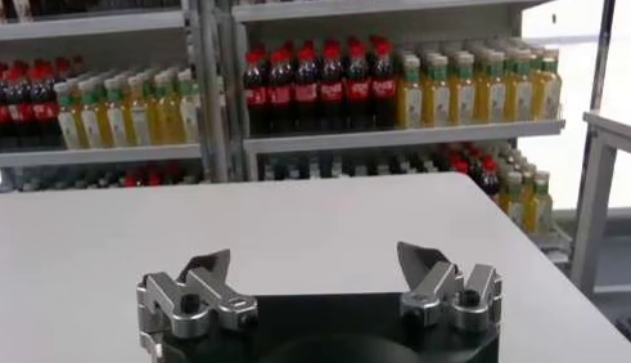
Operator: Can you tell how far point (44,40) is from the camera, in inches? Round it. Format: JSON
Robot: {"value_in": 56}
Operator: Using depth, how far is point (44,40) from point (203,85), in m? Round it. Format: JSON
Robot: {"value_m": 0.79}
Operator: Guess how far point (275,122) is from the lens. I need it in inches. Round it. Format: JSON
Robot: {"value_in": 47}
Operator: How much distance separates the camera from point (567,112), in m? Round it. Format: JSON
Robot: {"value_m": 1.54}
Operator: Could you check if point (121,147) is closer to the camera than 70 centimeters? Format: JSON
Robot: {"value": false}
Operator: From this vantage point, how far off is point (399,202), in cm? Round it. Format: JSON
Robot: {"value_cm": 59}
